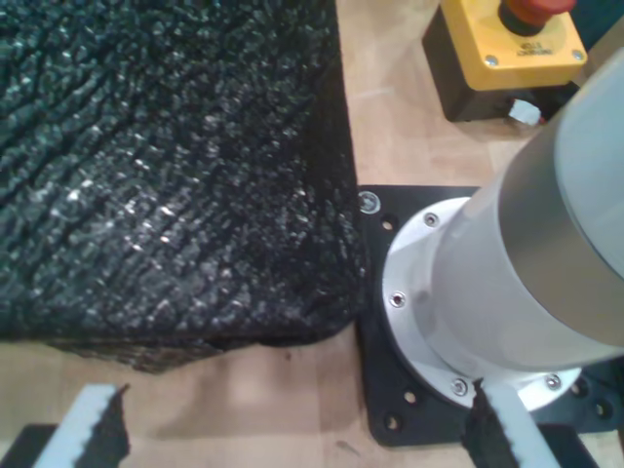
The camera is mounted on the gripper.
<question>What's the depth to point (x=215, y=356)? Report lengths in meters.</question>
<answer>0.310 m from the camera.</answer>
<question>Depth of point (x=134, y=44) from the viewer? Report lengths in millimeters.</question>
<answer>It's about 262 mm away.</answer>
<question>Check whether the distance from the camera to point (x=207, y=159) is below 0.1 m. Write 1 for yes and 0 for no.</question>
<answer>0</answer>
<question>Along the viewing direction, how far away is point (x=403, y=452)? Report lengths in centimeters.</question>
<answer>Point (x=403, y=452) sits about 31.1 cm away.</answer>
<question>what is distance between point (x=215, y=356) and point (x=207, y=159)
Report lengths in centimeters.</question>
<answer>11.5 cm or so.</answer>
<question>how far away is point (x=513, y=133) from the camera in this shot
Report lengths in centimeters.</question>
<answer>39.6 cm.</answer>
